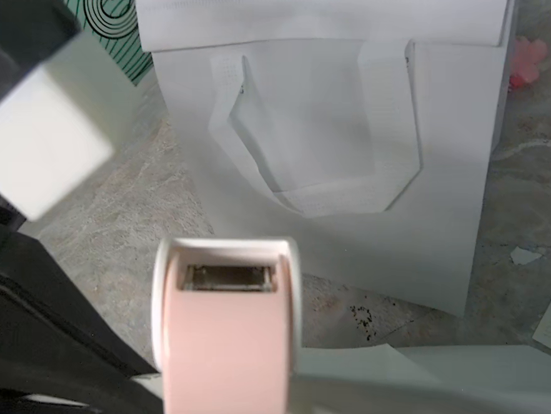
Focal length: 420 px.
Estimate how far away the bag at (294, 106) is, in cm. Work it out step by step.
True span: about 22.9 cm
Opposite edges: (162, 92), (498, 129)
Span in the image = sqrt((498 - 162)^2 + (129 - 92)^2) = 338 px
Depth = focal length * true span / span in the image = 420 * 22.9 / 338 = 28.5 cm
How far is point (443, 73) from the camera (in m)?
0.22
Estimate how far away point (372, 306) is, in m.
0.38
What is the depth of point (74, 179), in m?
0.09
